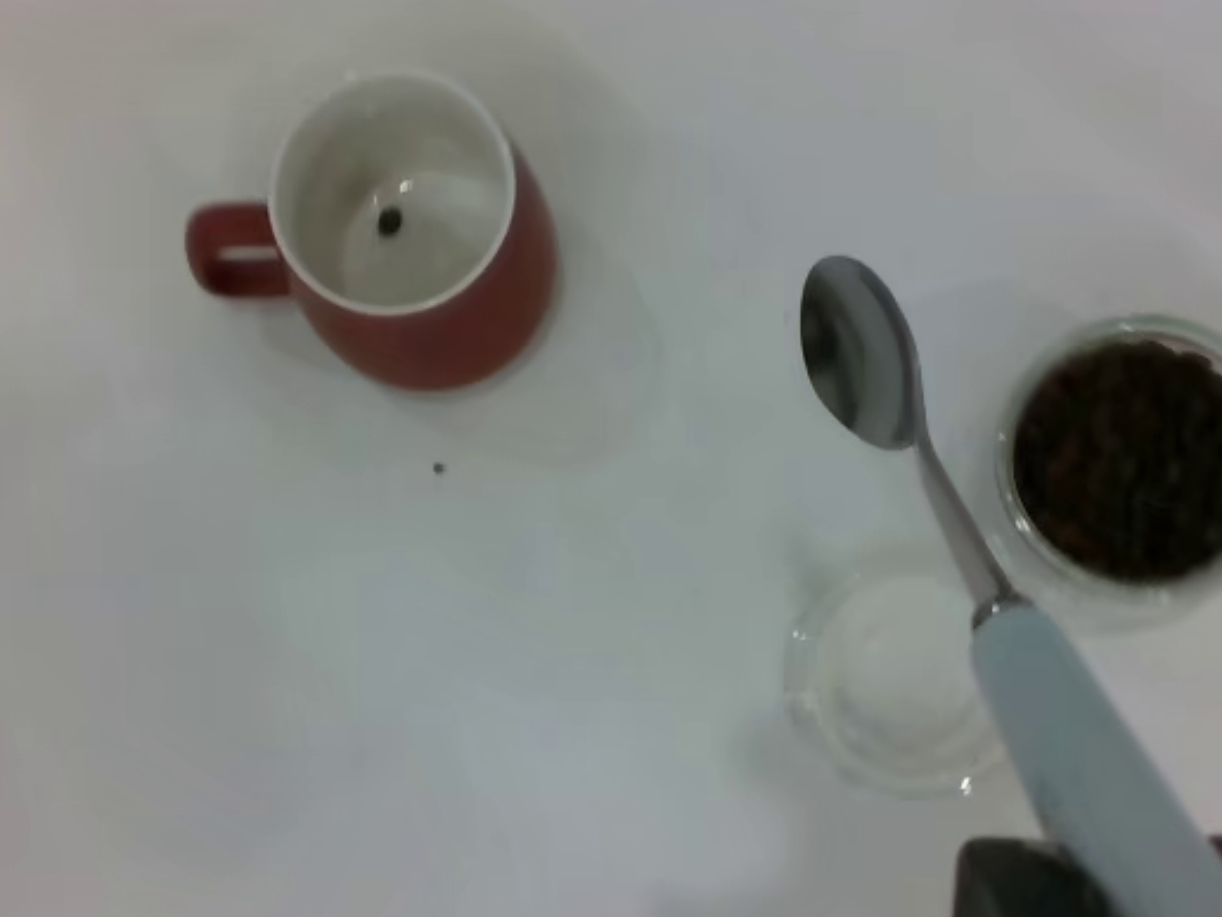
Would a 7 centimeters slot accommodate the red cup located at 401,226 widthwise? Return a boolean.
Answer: False
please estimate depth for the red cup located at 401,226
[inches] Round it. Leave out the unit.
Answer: 20
